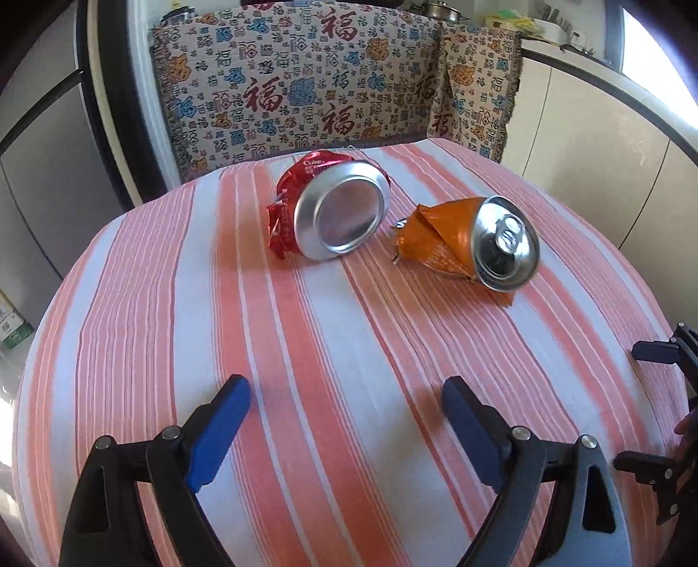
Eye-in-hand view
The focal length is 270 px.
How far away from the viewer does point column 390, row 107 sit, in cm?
77.8
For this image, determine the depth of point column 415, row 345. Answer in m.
0.133
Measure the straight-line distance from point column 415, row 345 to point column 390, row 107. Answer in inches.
37.8
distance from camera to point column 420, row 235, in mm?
144
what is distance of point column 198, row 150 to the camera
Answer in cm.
63.3
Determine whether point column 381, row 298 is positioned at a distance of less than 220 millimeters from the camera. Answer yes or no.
yes
